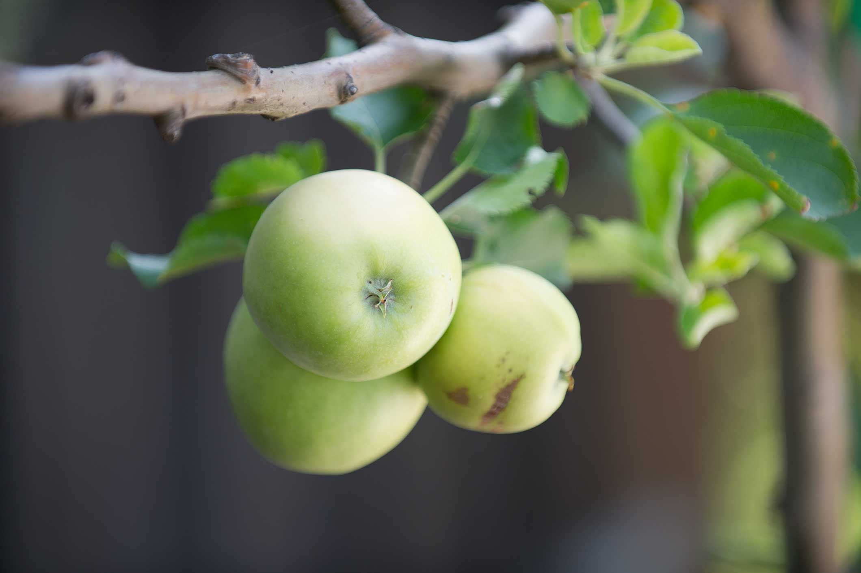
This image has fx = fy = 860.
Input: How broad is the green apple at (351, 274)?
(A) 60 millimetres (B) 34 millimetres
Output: (A)
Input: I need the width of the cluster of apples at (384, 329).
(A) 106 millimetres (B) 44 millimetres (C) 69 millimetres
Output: (A)
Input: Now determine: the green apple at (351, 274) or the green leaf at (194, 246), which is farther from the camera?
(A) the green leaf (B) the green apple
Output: (A)
